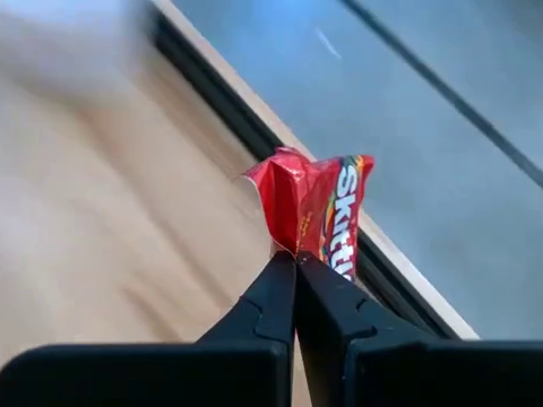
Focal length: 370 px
Depth reading at the red candy packet at 315,211 in centimeters?
Answer:
I'd say 10.9 cm.
Is the spot at pixel 405,20 further away from the camera than the spot at pixel 44,133?
Answer:
yes
Find the depth of the spot at pixel 230,228. I need it in centimeters.
Answer:
Around 27.3 cm.
How far does the spot at pixel 181,162 lie from the point of view of this shot in centimeters?
Answer:
28.4 cm, roughly.
